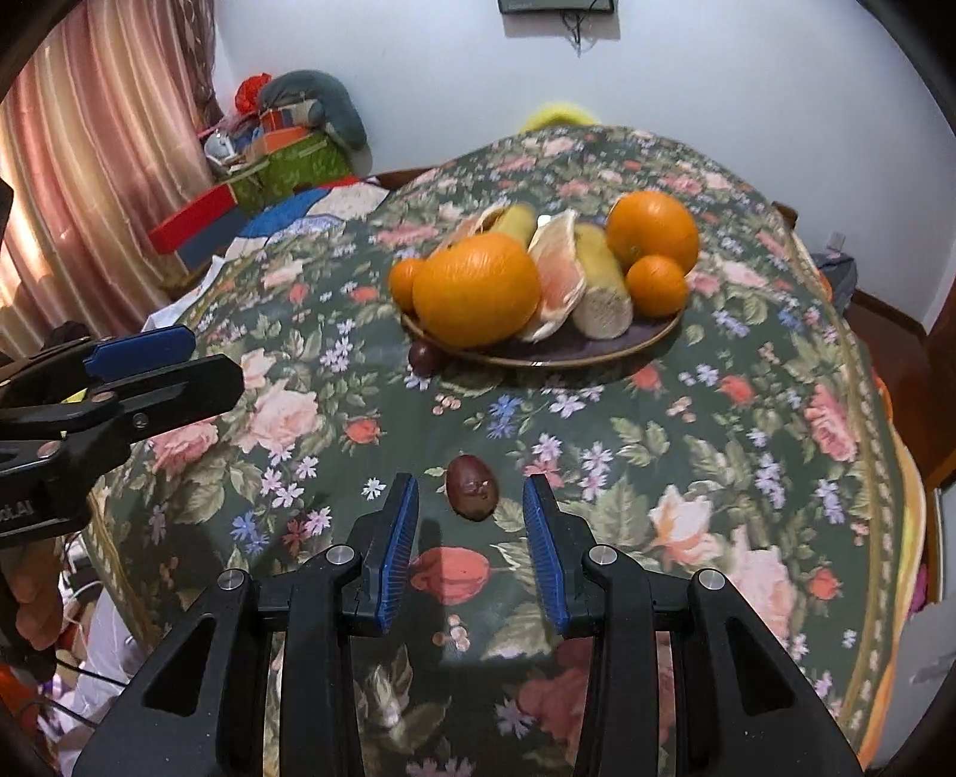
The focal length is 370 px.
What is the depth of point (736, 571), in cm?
11.0
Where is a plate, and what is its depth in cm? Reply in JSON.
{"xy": [598, 353], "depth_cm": 17.8}
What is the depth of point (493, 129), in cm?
118.9
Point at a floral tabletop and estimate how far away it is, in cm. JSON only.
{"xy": [688, 431], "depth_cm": 15.5}
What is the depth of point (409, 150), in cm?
137.0
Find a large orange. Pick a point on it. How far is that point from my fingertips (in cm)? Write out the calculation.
Where the fingertips would meet: at (469, 499), depth ≈ 12.9 cm
Large orange: at (478, 290), depth ≈ 16.1 cm
Forward = object depth - fingertip depth = 16.1 - 12.9 = 3.2 cm
Right of the fingertips ≈ 0.4 cm
Down from the fingertips ≈ -8.4 cm
Distance = √(forward² + right² + down²) = √(3.2² + 0.4² + (-8.4)²) = 9.0 cm
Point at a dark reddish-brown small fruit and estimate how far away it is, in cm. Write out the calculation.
Pixel: (472, 485)
Edges: (462, 455), (481, 521)
Apparent size = √((481 - 462)² + (521 - 455)²) = 69 px
Actual size ≈ 2.9 cm
Depth = focal length × actual size / apparent size = 370 × 2.9 / 69 = 15.6 cm
